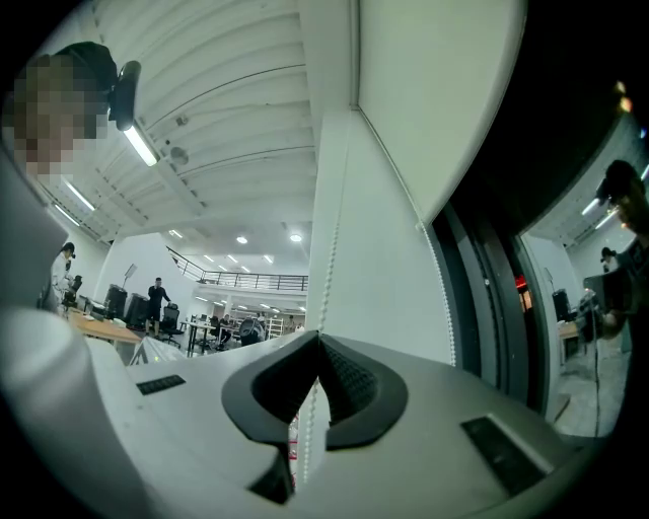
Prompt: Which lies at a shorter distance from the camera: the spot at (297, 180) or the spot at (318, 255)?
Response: the spot at (318, 255)

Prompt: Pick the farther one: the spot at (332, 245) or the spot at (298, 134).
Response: the spot at (298, 134)

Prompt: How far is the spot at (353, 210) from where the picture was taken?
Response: around 31.1 cm

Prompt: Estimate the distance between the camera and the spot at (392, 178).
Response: around 34.8 cm

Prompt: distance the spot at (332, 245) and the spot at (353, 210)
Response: around 10.1 cm

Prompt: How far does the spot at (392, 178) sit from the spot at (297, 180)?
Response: around 137.8 cm

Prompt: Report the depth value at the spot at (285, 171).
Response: around 139.9 cm

